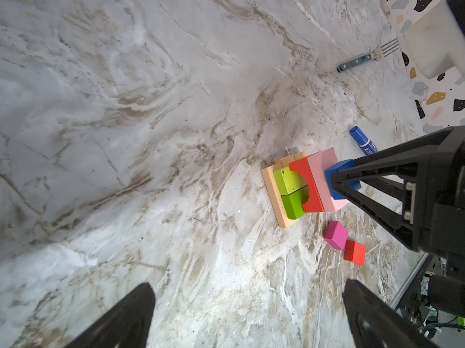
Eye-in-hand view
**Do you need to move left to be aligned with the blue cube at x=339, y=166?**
No.

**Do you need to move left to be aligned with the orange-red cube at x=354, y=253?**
No.

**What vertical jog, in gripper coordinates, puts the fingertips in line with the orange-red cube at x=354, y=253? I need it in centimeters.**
14.0 cm down.

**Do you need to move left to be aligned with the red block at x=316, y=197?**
No.

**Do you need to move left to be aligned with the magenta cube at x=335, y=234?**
No.

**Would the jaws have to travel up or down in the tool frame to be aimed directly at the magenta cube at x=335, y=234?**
Down.

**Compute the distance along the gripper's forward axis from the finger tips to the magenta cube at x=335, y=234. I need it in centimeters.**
16.4 cm.

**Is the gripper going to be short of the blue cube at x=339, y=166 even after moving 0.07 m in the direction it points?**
Yes.

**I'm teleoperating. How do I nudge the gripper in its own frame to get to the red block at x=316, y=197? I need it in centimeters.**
7.3 cm right, 2.2 cm down and 12.2 cm forward.

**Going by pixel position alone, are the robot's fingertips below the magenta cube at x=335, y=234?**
Yes.

